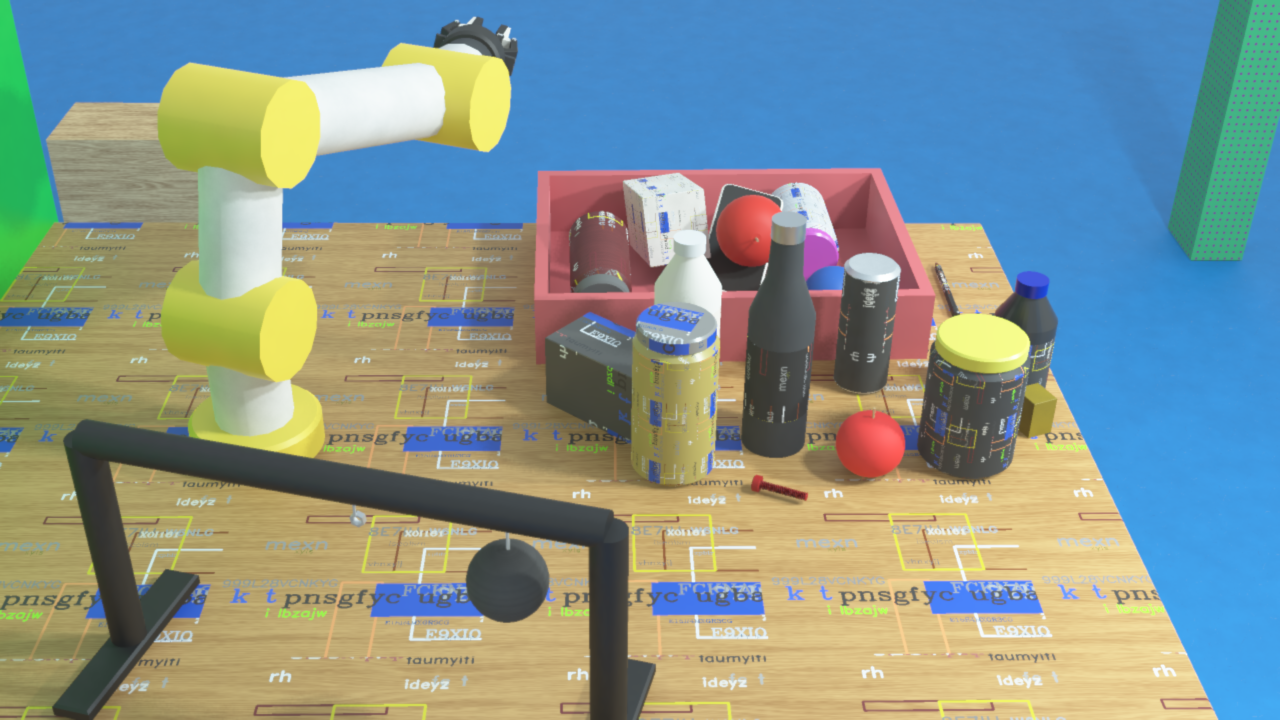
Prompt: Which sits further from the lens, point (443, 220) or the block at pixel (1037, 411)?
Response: point (443, 220)

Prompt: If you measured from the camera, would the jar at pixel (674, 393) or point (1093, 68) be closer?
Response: jar at pixel (674, 393)

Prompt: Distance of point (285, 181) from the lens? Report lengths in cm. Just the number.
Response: 123

